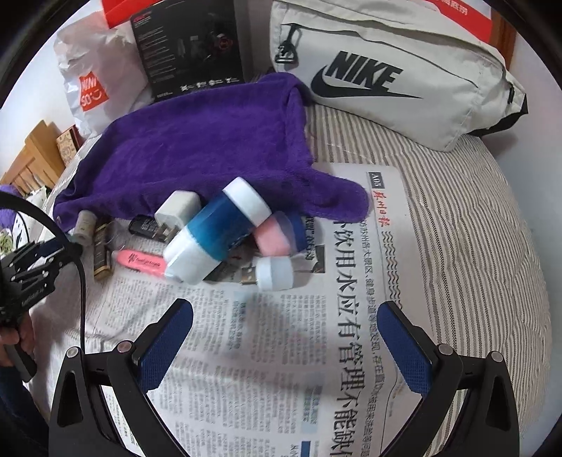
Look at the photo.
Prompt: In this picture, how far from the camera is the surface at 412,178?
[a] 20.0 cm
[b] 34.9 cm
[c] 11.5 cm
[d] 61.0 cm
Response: [a] 20.0 cm

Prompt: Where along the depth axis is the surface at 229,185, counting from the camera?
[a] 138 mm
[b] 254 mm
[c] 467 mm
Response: [a] 138 mm

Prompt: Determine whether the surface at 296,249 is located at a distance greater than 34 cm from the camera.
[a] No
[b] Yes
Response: [a] No

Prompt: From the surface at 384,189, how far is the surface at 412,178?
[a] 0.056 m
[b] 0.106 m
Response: [a] 0.056 m

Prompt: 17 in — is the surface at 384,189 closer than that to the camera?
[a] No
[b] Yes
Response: [b] Yes

